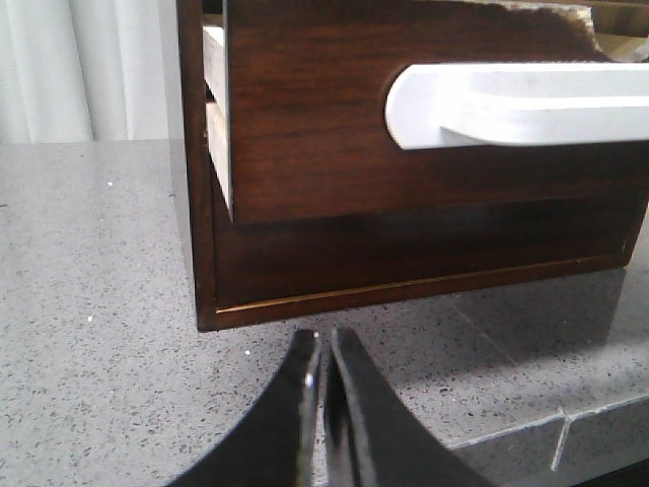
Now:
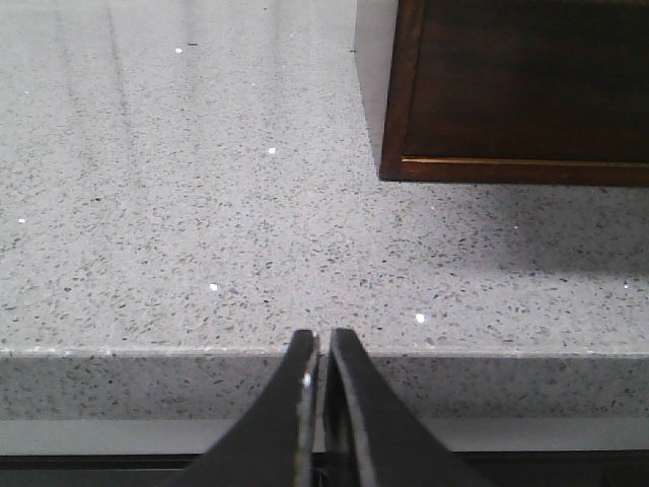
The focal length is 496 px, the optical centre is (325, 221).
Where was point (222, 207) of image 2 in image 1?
[36, 395]
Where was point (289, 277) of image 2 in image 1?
[108, 461]
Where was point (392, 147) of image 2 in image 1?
[205, 303]
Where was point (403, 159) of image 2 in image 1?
[217, 311]
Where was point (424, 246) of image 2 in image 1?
[239, 394]
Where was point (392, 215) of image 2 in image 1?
[211, 368]
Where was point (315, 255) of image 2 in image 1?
[135, 429]
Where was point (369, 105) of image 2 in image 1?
[185, 257]
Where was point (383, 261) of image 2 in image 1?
[202, 420]
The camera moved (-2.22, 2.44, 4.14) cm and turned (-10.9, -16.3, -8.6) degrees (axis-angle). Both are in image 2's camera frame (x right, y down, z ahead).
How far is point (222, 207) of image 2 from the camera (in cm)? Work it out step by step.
Same point in image 1: (36, 395)
Lens distortion: small
Without the rotation = (36, 395) rotated by (10.9, 16.3, 8.6) degrees = (196, 253)
Shift in y = 253 - 207 = 46 px
Pixels from centre = 253 - 221 = 32 px
Depth = (focal length × move down - pixels from centre × move ahead) / shift = (496 × 2.44 - 32 × 4.14) / 46 = (1210.24 - 132.48) / 46 = 1077.76 / 46 = 23.4 cm
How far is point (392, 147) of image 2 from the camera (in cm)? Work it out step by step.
Same point in image 1: (205, 303)
Lens distortion: small
Without the rotation = (205, 303) rotated by (10.9, 16.3, 8.6) degrees = (345, 199)
Shift in y = 199 - 147 = 52 px
Pixels from centre = 199 - 221 = -22 px
Depth = (focal length × move down - pixels from centre × move ahead) / shift = (496 × 2.44 - (-22) × 4.14) / 52 = (1210.24 - (-91.08)) / 52 = 1301.32 / 52 = 25.0 cm
